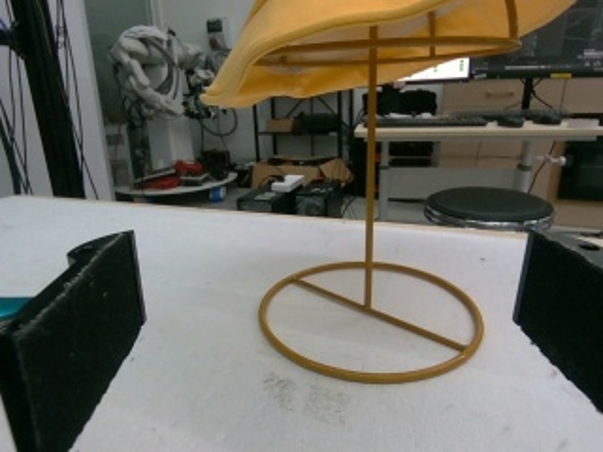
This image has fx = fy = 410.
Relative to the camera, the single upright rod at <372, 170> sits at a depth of 270 mm.
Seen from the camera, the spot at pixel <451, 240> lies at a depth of 438 mm.
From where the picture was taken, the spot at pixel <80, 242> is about 464 mm away.
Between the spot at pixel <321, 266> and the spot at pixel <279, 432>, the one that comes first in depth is the spot at pixel <279, 432>.
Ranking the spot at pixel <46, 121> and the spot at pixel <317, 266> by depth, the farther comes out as the spot at pixel <46, 121>.
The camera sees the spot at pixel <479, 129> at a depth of 1387 mm.
